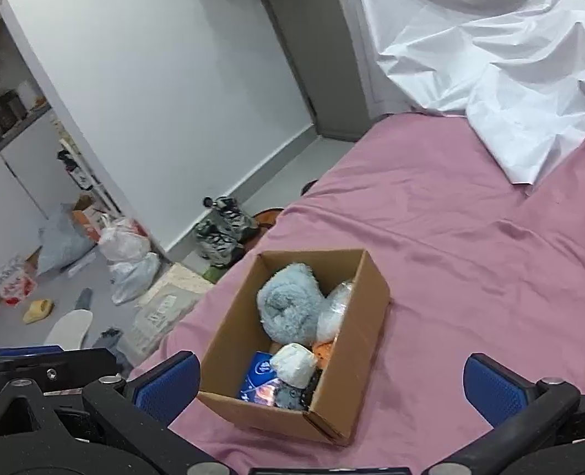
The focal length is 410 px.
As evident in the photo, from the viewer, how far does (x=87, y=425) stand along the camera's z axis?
7.6 centimetres

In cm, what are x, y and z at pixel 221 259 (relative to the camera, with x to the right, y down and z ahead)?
(-25.8, 7.8, 147.2)

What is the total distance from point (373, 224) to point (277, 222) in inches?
7.48

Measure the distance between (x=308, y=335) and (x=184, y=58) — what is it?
1.380 meters

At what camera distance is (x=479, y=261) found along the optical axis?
1.605 ft

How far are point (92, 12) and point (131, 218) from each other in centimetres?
83.5

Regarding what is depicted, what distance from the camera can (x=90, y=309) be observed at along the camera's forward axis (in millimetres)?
1677

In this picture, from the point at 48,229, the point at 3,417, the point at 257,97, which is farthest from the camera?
the point at 48,229

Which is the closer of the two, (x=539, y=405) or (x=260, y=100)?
(x=539, y=405)

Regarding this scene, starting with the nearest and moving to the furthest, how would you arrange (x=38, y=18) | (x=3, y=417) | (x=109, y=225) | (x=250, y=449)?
(x=3, y=417) < (x=250, y=449) < (x=38, y=18) < (x=109, y=225)

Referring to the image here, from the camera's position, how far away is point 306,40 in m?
1.625

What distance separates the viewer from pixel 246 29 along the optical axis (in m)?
1.606

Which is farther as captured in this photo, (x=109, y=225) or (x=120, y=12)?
(x=109, y=225)

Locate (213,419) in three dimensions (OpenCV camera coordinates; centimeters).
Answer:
(-10.5, 23.0, 48.2)

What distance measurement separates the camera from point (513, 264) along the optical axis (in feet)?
1.517

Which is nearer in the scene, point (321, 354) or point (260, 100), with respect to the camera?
point (321, 354)

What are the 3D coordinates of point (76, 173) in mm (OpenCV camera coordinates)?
(-955, -290, 1627)

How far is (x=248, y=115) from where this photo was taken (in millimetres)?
1741

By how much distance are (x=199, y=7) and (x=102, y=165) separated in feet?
2.381

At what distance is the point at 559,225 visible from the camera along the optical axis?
0.471 meters

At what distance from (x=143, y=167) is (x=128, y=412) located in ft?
5.145

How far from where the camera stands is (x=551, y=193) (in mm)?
510

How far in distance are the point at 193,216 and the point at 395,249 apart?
1.266 metres
